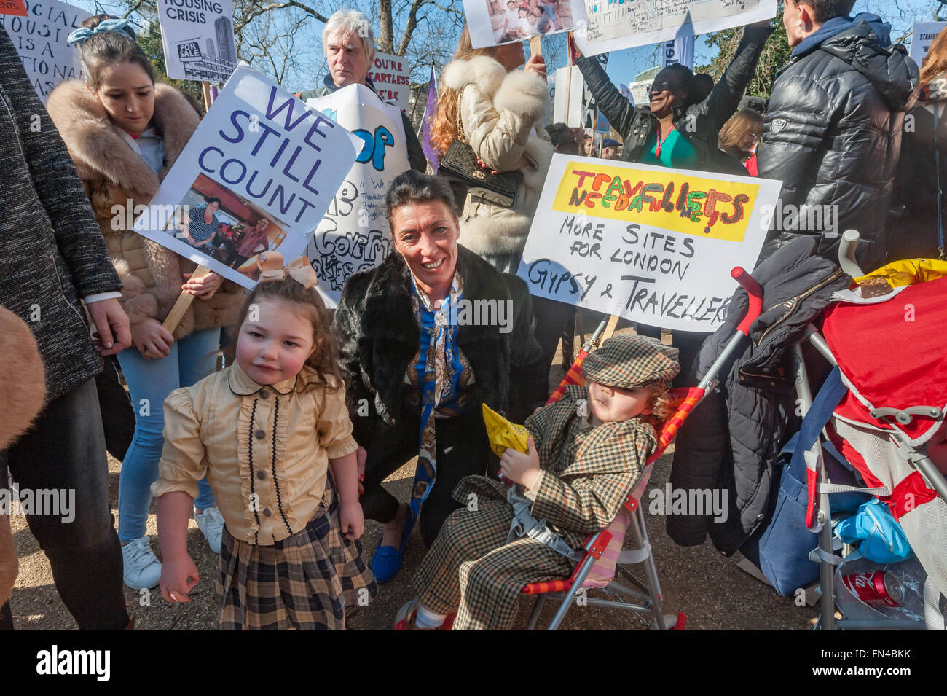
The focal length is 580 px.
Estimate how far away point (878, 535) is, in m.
1.910
